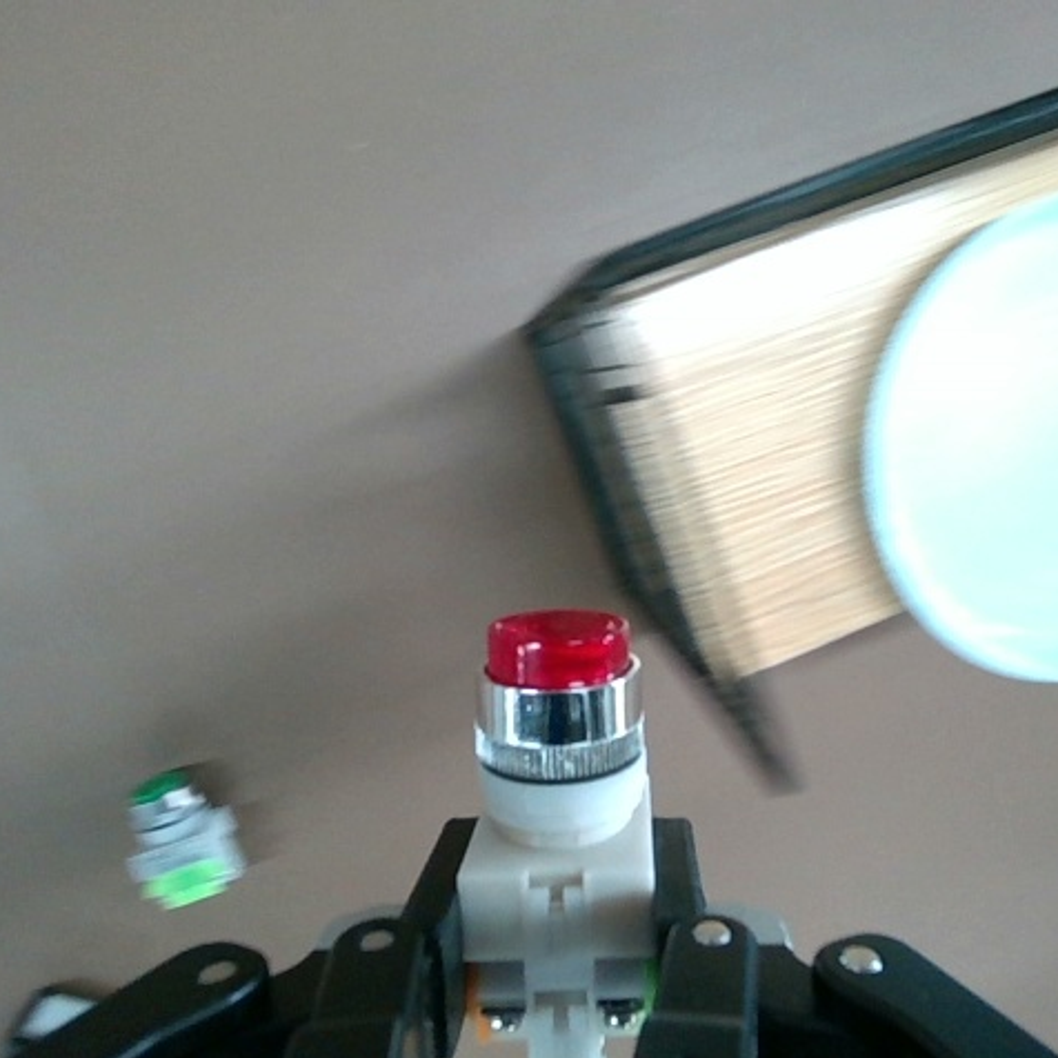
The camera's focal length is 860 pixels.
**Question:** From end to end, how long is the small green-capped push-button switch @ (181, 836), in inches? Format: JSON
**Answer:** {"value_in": 2.7}

